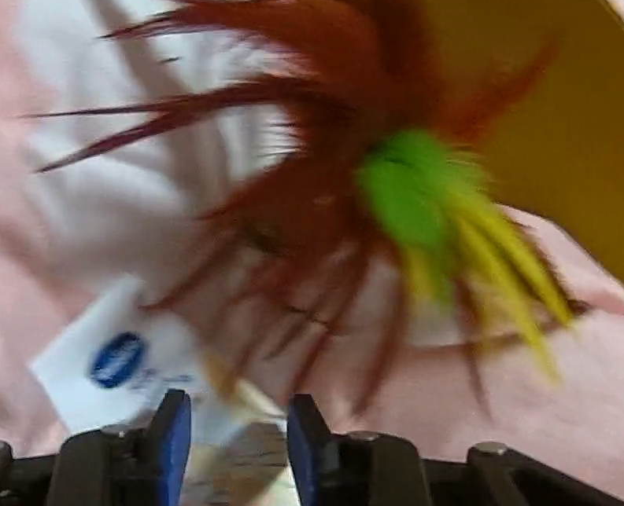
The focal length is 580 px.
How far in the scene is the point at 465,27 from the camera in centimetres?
24.7

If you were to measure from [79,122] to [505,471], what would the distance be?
0.607 feet

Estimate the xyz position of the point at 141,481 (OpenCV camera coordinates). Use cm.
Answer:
(-2.6, 3.6, 8.5)

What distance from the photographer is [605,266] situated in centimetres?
26.5

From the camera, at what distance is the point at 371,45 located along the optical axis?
0.17 meters

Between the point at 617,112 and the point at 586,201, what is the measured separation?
0.148 feet

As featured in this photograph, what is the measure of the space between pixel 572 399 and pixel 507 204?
11.8cm

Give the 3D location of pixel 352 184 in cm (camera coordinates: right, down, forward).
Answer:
(1.1, -1.8, 15.4)

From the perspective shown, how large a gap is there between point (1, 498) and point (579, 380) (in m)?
0.18

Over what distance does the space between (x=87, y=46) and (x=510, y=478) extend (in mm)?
201

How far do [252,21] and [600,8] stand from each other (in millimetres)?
157

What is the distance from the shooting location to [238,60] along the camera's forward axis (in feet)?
0.77

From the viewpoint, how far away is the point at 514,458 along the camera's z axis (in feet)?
0.29

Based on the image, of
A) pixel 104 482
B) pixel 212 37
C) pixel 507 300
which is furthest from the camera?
pixel 212 37

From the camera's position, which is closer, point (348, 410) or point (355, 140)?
point (355, 140)

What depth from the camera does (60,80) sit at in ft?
0.65

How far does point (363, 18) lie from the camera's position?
173 mm

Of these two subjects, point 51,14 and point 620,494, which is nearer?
point 620,494

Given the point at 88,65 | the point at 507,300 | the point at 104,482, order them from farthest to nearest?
1. the point at 88,65
2. the point at 507,300
3. the point at 104,482

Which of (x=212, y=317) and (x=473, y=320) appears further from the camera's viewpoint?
(x=212, y=317)

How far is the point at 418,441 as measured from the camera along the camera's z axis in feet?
0.60

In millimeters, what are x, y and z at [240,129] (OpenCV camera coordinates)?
(-28, -49, 231)

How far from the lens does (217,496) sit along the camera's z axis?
155 millimetres
